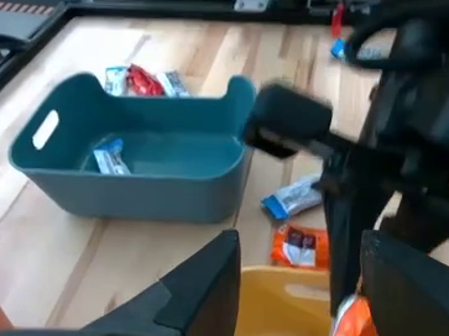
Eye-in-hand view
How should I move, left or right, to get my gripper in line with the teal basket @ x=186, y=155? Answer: Compared with the jaws, the teal basket @ x=186, y=155 is off to the left.
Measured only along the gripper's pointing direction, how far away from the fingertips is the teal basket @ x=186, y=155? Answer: Along where the gripper points, the separation between its tips and the teal basket @ x=186, y=155 is 317 mm.
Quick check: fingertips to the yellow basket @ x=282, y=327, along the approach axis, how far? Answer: The forward offset of the yellow basket @ x=282, y=327 from the gripper's fingertips along the tool axis is 138 mm.
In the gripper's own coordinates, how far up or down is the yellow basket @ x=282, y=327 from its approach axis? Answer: The up/down offset of the yellow basket @ x=282, y=327 from the tool axis, in the gripper's frame, is 146 mm down.
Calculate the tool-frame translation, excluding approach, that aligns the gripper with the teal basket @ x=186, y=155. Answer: To line the gripper up with the teal basket @ x=186, y=155 in its own frame, it should move 97 mm left and 70 mm down.
